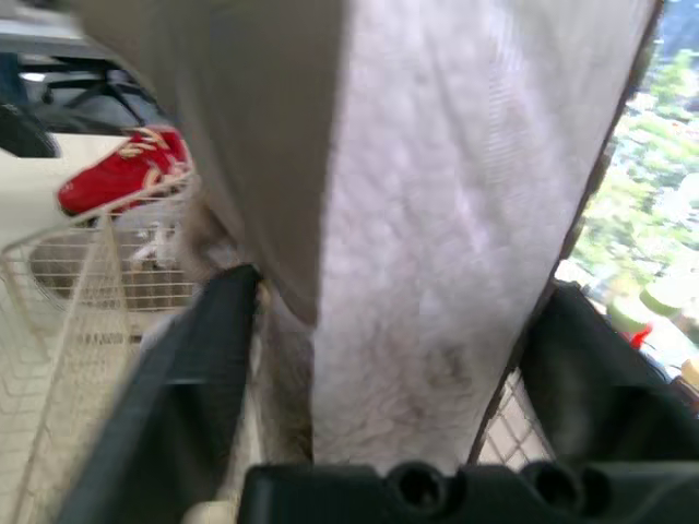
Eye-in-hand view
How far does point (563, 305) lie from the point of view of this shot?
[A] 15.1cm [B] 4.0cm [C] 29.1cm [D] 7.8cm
[D]
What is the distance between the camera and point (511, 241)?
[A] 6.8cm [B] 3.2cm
[A]
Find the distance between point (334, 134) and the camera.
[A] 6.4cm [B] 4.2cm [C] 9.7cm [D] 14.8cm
[A]
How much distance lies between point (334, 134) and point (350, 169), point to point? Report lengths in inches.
0.2in
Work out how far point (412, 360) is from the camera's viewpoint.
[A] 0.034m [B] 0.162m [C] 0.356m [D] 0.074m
[D]
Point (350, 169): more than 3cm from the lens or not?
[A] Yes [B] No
[A]
